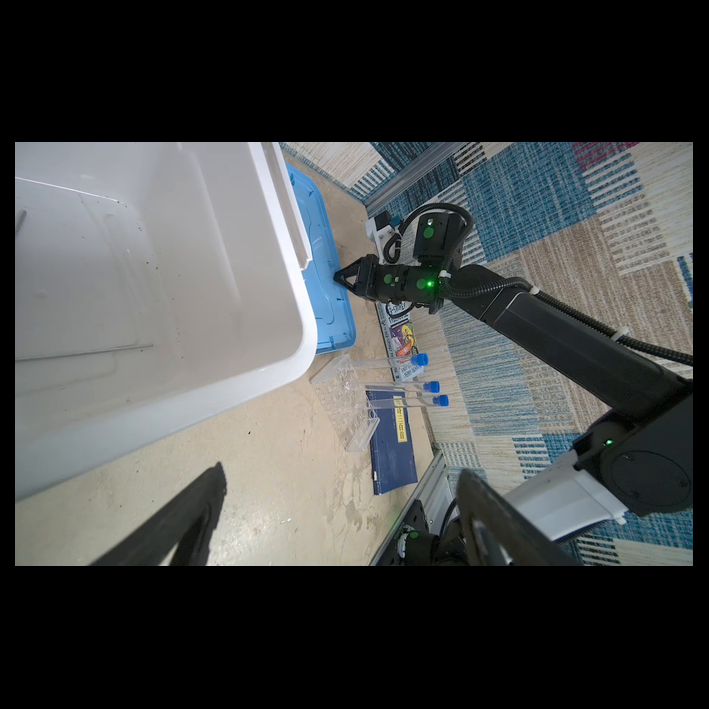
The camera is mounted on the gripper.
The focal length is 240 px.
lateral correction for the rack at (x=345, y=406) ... right by 1.3 cm
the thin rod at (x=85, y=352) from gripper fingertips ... 23.7 cm
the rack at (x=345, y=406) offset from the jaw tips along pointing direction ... 25.7 cm
